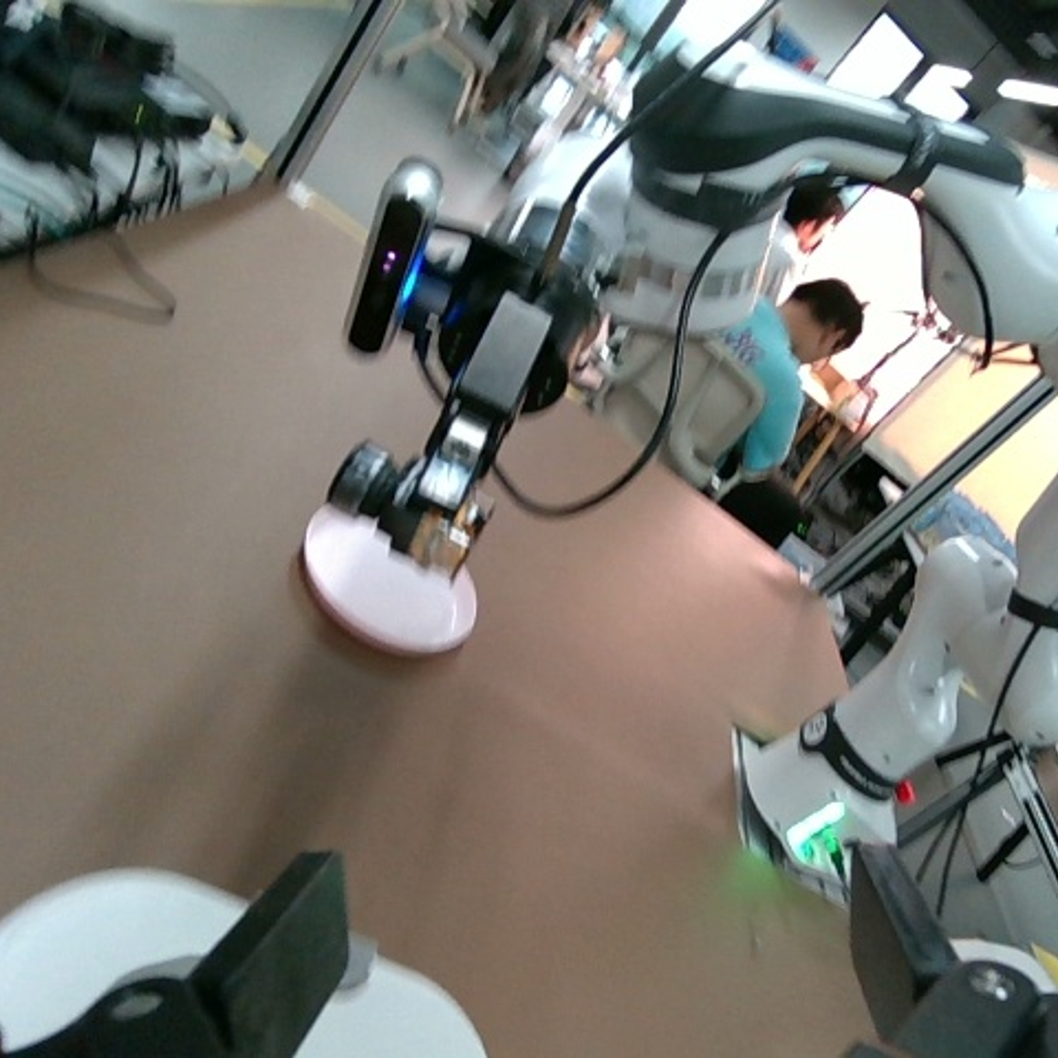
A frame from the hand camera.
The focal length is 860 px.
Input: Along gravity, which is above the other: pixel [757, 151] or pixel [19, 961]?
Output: pixel [757, 151]
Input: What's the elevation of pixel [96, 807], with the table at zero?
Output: 0.000 meters
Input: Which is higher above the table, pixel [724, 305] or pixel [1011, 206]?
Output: pixel [1011, 206]
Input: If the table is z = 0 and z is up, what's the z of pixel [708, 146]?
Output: 0.523 meters
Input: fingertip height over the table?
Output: 0.438 meters
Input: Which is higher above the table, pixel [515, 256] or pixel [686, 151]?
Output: pixel [686, 151]
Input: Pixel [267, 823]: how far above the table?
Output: 0.000 meters
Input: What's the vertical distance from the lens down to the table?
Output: 0.552 meters
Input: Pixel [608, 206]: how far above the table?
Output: 0.449 meters
